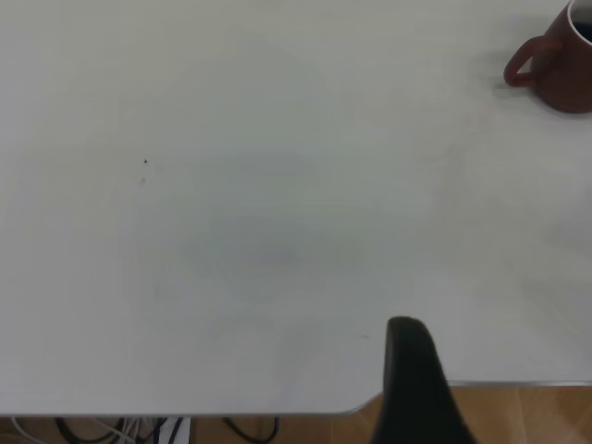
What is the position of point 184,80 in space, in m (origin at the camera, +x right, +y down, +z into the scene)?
(-0.122, -0.154, 0.590)

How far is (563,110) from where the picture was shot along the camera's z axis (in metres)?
0.57

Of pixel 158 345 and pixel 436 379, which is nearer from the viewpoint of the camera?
pixel 436 379

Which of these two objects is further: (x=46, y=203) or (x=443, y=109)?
(x=443, y=109)

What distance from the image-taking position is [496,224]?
0.52 m

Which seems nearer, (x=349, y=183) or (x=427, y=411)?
(x=427, y=411)

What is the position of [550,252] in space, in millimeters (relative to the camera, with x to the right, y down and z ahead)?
(221, 22, 509)

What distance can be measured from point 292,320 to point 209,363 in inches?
3.02

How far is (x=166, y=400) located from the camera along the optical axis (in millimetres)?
454

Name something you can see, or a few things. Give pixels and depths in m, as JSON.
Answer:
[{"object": "cup", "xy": [555, 64], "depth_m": 0.529}]

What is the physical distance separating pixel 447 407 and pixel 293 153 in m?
0.47

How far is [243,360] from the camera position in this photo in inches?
18.41

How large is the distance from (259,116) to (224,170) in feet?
0.23

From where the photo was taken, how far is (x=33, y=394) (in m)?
0.46

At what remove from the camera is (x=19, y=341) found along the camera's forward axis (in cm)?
47.3

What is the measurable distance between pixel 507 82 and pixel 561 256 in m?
0.18

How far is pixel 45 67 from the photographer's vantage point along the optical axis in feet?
1.95

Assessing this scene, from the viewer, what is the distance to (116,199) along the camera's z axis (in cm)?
53.0
